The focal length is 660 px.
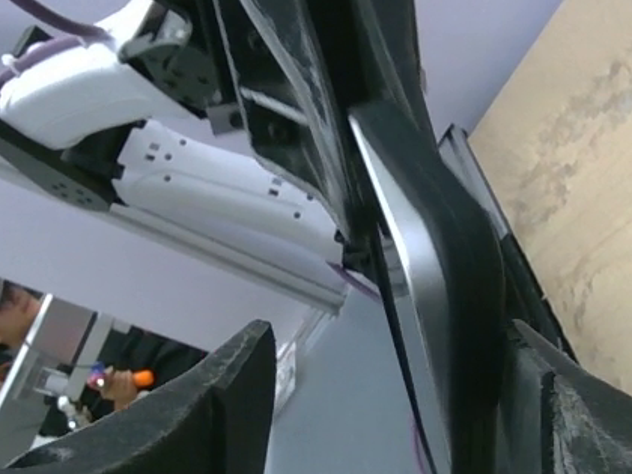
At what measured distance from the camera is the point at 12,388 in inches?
49.79

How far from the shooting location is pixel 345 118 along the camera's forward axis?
0.168 m

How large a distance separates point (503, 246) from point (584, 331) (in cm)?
15.2

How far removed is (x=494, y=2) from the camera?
726 mm

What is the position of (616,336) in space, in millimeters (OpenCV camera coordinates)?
(204, 67, 420)

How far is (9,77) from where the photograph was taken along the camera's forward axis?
49.4cm

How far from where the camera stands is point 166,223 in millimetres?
890

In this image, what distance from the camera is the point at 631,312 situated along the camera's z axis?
1.367ft

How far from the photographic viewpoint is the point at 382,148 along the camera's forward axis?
144 mm

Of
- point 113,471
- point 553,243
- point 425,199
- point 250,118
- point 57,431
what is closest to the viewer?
point 113,471

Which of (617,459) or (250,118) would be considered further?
(250,118)

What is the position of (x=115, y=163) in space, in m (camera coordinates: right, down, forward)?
(-0.156, -0.058, 0.541)

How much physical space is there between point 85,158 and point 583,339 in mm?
400

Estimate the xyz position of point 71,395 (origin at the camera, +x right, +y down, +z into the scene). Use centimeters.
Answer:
(-47.0, 30.9, 131.9)

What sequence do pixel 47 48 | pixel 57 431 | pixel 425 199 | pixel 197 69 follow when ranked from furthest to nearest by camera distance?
pixel 57 431 > pixel 47 48 > pixel 197 69 > pixel 425 199

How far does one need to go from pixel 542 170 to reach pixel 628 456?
0.565 meters

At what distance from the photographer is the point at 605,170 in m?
0.503

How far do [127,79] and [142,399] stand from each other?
12.60 inches

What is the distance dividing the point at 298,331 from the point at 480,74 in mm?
510

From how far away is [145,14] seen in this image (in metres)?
0.370

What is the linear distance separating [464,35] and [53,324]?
0.956 m

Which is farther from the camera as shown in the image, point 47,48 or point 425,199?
point 47,48

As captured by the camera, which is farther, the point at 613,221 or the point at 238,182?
the point at 238,182
